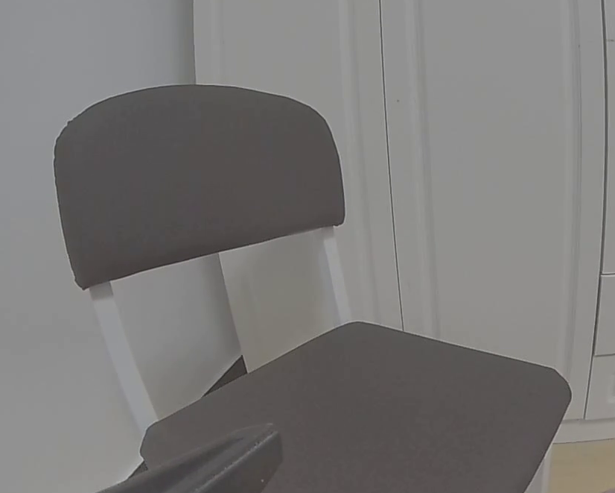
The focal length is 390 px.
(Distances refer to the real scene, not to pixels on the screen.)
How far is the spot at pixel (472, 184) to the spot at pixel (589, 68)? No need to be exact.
0.30 metres
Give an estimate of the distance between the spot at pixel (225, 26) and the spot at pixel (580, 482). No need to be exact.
1.20 metres
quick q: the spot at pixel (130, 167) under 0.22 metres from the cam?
no
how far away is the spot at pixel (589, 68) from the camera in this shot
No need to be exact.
0.50 metres
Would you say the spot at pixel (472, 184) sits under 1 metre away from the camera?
yes
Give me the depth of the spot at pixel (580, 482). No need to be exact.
0.59 metres
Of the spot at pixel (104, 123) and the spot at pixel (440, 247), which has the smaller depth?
the spot at pixel (104, 123)
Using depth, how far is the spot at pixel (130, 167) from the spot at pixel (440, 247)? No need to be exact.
0.52 metres
